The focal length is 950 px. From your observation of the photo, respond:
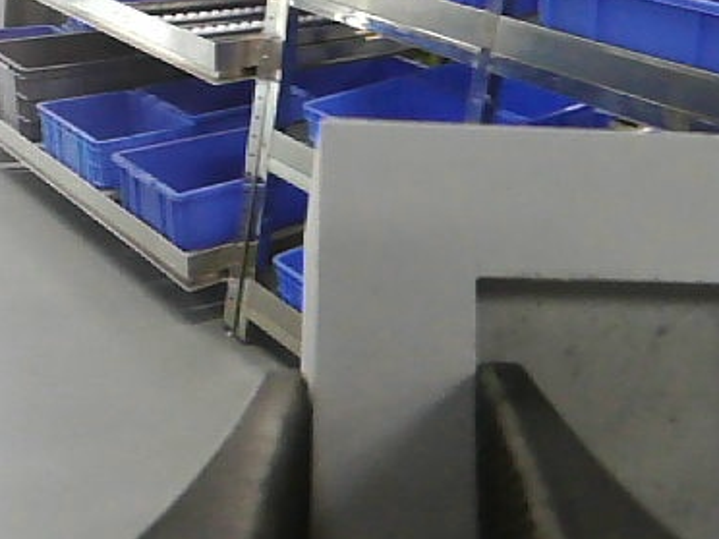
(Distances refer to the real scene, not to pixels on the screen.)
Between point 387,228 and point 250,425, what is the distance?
0.108 feet

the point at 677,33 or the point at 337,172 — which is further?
the point at 677,33

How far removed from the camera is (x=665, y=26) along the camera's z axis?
56.52 inches

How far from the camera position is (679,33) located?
4.660ft

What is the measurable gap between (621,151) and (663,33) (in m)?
1.422

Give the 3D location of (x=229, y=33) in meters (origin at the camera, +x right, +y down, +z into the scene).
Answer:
(-0.320, -0.580, 2.325)

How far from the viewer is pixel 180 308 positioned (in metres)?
2.619

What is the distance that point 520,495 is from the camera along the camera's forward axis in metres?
0.094

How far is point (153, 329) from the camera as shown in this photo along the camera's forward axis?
2491 millimetres

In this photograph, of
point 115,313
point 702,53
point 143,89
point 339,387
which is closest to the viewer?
point 339,387

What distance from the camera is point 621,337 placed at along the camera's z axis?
0.454 feet

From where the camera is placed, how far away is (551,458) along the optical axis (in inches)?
3.72

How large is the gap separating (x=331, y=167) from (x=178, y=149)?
2.603 m

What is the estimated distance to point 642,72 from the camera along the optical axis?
1.479 m

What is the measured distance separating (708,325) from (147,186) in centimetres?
238.4

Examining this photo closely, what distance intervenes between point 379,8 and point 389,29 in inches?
2.26

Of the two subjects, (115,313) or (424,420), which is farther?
(115,313)

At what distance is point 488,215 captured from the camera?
128mm

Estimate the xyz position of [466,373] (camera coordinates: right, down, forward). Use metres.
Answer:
(0.014, 0.014, 0.126)

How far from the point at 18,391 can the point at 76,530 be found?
490mm

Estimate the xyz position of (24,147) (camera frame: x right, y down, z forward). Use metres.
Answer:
(-1.055, -0.386, 3.043)

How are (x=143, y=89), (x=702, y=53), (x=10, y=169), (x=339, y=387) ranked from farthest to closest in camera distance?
(x=10, y=169)
(x=143, y=89)
(x=702, y=53)
(x=339, y=387)
